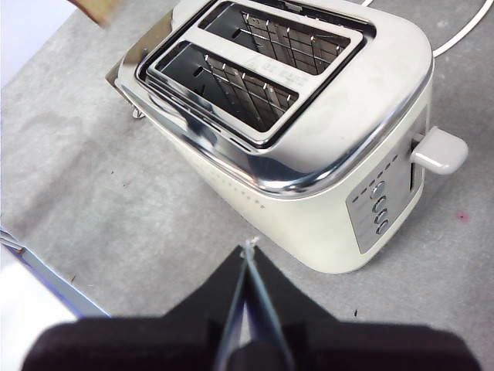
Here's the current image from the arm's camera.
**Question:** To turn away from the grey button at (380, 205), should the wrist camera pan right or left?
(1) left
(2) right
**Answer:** (1)

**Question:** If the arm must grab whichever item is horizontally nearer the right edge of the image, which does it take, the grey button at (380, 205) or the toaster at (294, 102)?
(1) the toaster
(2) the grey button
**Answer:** (2)

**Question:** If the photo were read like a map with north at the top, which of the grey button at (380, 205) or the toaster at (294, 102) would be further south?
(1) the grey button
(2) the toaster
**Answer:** (1)

